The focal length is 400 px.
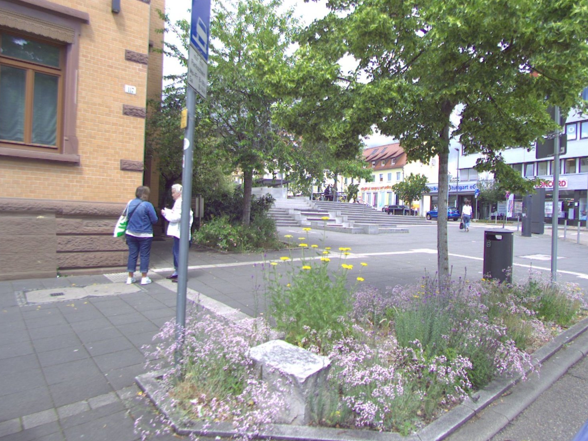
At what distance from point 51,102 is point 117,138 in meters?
1.29

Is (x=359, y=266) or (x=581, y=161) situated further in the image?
(x=581, y=161)

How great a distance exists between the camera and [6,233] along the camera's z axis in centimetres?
695

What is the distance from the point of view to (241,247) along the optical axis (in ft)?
35.5

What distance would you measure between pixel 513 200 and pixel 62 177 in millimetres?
46387

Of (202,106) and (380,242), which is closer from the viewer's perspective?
(202,106)

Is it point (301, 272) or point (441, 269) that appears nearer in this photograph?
point (301, 272)

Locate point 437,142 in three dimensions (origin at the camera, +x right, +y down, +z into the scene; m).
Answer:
(1.55, -0.81, 4.27)

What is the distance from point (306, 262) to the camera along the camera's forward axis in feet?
30.5

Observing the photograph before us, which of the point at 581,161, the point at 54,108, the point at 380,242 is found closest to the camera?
the point at 54,108

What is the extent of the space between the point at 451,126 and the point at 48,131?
7115 mm

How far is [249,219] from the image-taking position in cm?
1205

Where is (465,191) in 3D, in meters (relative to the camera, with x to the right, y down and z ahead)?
(21.49, -3.54, 49.46)

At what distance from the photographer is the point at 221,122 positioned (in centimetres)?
1193

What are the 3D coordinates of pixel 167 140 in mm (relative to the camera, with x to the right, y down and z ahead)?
(-3324, -2032, 10350)

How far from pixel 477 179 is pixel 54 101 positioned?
159 feet

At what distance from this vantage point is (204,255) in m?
9.85

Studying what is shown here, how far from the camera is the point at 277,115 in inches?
186

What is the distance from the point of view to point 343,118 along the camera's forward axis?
411 cm

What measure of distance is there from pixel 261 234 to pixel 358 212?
15949mm

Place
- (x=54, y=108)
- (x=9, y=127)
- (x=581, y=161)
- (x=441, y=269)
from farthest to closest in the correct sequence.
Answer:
(x=581, y=161), (x=441, y=269), (x=54, y=108), (x=9, y=127)

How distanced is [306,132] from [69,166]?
16.5ft

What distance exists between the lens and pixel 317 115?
423cm
